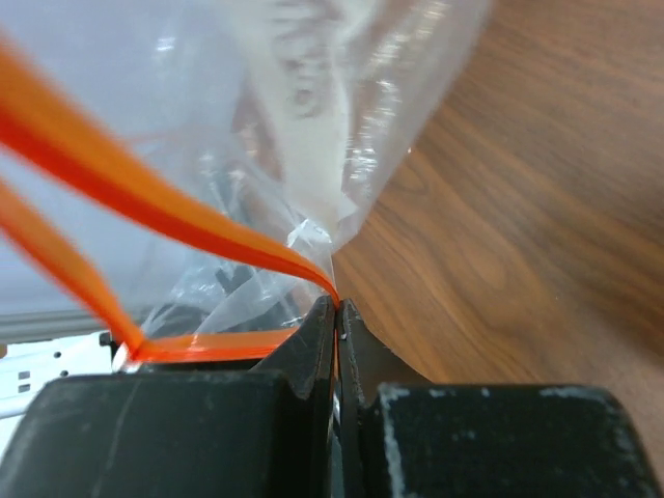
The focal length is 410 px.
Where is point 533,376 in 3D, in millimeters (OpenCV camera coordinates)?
(102, 64, 213)

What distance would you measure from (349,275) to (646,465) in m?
0.31

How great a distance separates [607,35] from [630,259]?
0.10 meters

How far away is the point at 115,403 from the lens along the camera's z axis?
3.2 cm

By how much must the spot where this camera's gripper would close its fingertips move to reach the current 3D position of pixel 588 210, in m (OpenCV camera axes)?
(0.118, -0.039, 0.041)

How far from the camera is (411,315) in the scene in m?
0.28

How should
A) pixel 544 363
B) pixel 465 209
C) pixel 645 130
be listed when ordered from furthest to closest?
1. pixel 465 209
2. pixel 544 363
3. pixel 645 130

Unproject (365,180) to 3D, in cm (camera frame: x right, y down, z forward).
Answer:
(2.0, -6.1, 33.0)

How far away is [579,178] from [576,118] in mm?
29

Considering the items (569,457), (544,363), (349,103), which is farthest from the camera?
(349,103)

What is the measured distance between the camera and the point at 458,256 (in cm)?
25.2

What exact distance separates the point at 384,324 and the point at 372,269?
4.3cm

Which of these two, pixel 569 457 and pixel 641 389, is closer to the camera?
pixel 569 457

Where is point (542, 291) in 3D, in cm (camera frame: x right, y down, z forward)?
(10.4, 1.8, 20.9)

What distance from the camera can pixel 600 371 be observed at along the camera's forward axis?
187mm

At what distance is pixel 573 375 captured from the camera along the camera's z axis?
19.7 cm

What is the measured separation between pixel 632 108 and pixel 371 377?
0.18 metres

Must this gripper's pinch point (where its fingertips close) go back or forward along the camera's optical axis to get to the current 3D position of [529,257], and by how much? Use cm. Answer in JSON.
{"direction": "forward", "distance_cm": 6.5}

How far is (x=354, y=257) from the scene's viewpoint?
1.099 feet

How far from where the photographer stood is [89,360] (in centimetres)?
34.0

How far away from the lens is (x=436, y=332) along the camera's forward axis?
26.7 cm

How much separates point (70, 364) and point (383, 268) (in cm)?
27.1

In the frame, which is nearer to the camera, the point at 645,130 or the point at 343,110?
the point at 645,130

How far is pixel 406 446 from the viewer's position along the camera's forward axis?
3.0cm

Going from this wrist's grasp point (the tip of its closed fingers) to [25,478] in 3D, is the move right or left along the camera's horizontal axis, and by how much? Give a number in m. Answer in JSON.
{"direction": "left", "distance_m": 0.021}

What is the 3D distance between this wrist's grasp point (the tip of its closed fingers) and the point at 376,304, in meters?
0.17
